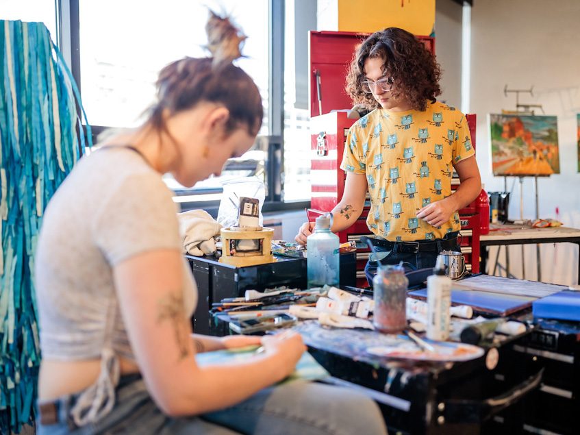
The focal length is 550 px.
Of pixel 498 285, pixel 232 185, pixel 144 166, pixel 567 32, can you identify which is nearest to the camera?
pixel 144 166

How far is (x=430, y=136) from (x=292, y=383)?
1285mm

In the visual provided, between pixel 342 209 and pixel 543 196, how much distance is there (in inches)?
136

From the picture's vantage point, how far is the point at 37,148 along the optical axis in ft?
5.54

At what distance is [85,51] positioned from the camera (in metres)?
2.80

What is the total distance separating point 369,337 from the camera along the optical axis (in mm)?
1229

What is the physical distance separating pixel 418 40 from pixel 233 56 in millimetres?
1258

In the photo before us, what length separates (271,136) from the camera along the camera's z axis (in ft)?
12.8

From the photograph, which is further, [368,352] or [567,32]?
[567,32]

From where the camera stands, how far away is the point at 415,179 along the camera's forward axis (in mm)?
2002

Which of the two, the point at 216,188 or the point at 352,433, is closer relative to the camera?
the point at 352,433

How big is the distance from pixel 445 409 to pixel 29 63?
151 cm

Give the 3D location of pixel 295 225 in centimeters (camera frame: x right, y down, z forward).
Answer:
(4, 5, 392)

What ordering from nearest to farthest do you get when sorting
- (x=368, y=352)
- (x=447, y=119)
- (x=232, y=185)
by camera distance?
(x=368, y=352), (x=447, y=119), (x=232, y=185)

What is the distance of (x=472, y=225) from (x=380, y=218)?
114 cm

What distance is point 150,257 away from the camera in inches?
30.9

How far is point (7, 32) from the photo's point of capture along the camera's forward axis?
1.64 metres

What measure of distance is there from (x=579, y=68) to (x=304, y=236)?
3.87 m

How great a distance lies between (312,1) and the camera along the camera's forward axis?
395 cm

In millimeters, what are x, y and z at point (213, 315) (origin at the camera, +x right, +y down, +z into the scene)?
(-202, 260, 1458)

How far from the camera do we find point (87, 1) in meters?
2.81

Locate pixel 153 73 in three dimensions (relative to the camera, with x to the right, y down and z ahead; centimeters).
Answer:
(-78, -82, 313)

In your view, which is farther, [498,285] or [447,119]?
[447,119]
